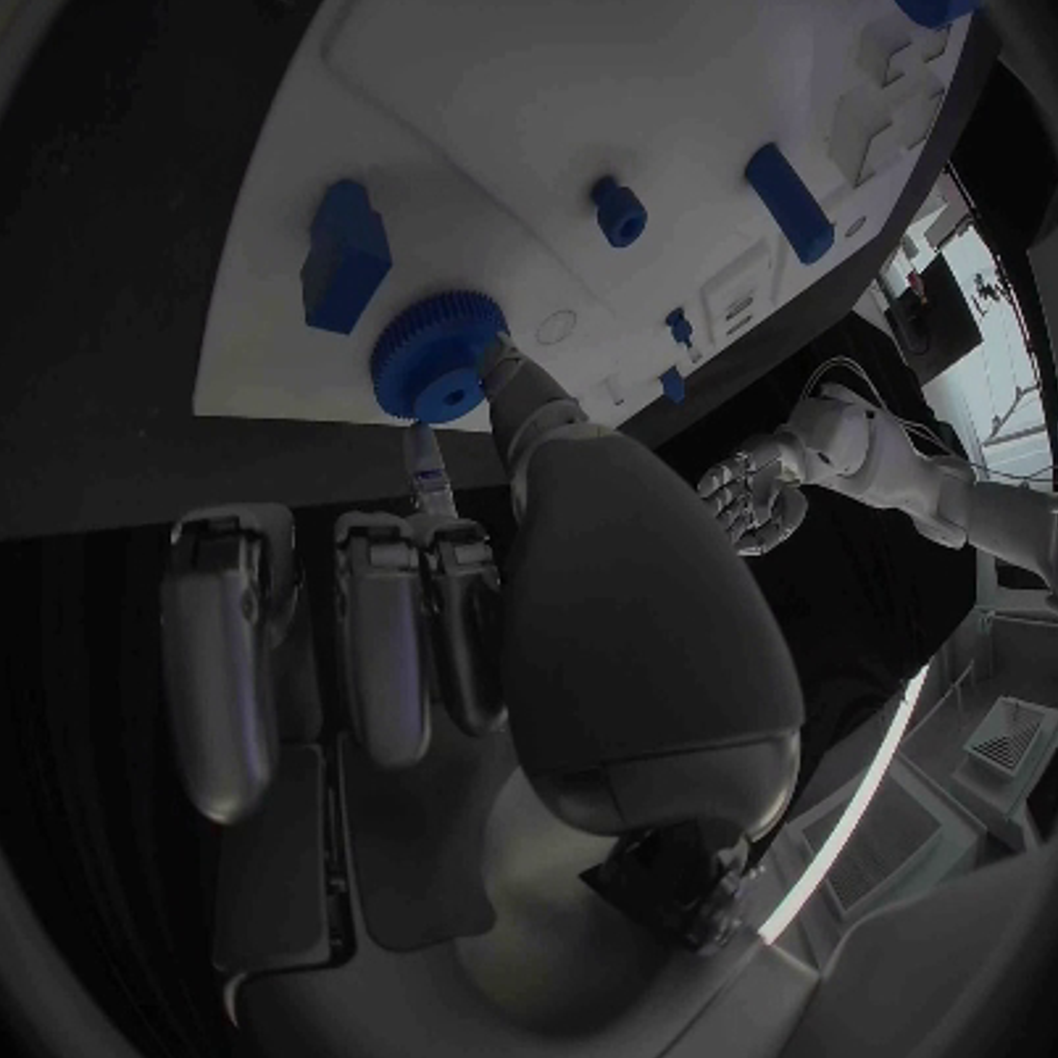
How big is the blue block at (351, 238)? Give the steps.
True size ≈ 3.0 cm
Opposite edges: (332, 329), (362, 188)
Size in pixels = √((362 − 332)² + (329 − 188)²) = 144 px
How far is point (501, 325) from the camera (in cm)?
13.7
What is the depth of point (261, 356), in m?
0.101
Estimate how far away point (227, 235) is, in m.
0.065
